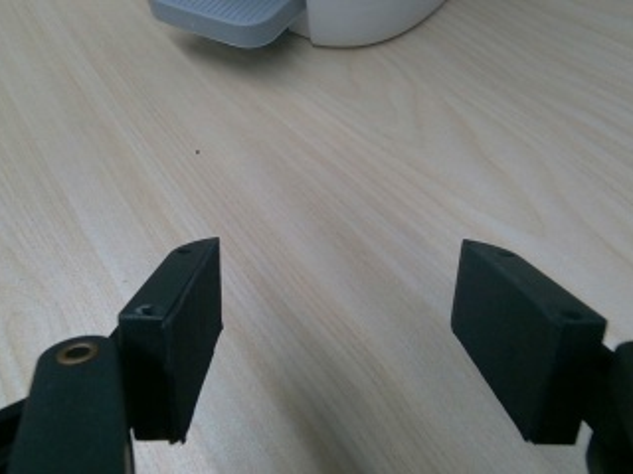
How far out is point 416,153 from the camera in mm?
175

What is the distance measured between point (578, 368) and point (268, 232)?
0.110 meters

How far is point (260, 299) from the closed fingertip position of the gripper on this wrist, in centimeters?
4.3

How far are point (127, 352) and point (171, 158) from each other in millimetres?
129

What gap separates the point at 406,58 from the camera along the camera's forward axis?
20.2cm

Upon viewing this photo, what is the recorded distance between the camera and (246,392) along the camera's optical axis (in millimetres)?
131

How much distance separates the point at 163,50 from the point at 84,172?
0.079 meters

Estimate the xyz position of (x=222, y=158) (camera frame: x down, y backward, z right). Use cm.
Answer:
(-3.2, -17.7, -3.9)

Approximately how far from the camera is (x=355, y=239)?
0.513ft

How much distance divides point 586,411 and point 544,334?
0.014 meters

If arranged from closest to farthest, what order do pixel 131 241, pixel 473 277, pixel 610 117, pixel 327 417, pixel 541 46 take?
pixel 473 277 < pixel 327 417 < pixel 131 241 < pixel 610 117 < pixel 541 46

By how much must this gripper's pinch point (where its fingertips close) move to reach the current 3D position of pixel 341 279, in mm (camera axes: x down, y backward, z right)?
(8, -37, 5)

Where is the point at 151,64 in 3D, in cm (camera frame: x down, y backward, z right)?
(-8.6, -20.8, -8.2)

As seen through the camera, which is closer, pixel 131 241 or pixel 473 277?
pixel 473 277

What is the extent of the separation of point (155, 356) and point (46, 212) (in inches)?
5.35

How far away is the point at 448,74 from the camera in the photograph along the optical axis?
0.196 meters

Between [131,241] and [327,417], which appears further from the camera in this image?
[131,241]

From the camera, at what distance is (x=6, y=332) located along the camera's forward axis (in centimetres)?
14.2

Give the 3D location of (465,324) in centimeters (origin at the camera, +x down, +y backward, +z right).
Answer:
(1.9, -9.5, 3.2)

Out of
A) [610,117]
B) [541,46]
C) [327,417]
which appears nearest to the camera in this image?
[327,417]

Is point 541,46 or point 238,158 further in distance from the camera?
point 541,46

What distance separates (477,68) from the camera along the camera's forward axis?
197 millimetres

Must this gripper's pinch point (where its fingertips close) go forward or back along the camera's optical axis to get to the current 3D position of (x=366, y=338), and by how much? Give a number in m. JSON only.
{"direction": "forward", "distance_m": 0.026}

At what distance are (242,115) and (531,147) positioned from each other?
0.394 feet

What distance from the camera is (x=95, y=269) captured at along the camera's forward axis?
153mm

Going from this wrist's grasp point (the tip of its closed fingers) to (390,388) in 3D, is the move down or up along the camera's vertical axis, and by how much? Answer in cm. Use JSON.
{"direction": "down", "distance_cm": 3.9}

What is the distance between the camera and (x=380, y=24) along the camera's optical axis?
19.7 centimetres
